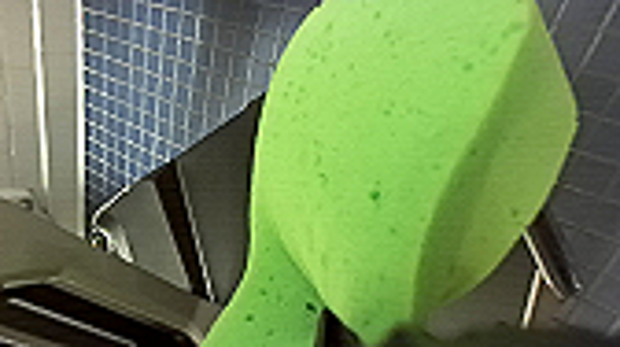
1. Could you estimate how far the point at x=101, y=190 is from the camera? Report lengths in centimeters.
about 104.2 centimeters
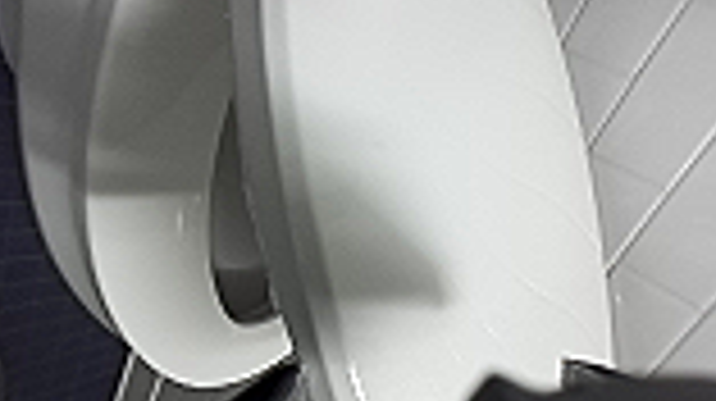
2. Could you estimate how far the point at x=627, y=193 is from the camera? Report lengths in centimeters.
about 40.3 centimeters
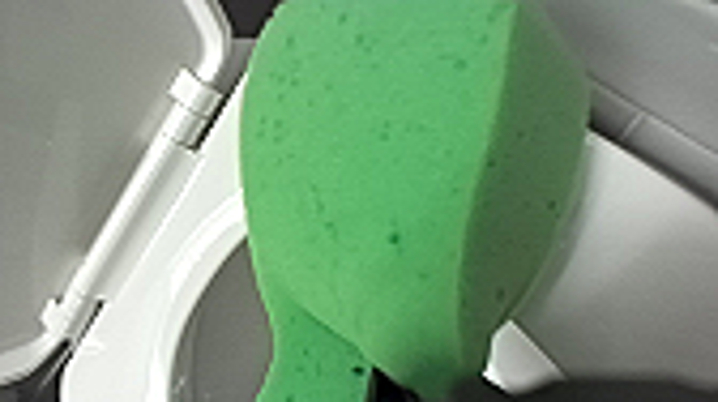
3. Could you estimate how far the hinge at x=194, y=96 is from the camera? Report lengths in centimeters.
about 24.9 centimeters
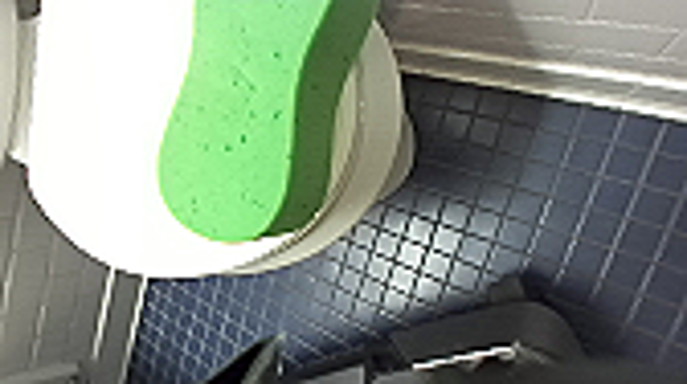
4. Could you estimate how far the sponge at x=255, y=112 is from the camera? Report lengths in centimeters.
about 22.4 centimeters
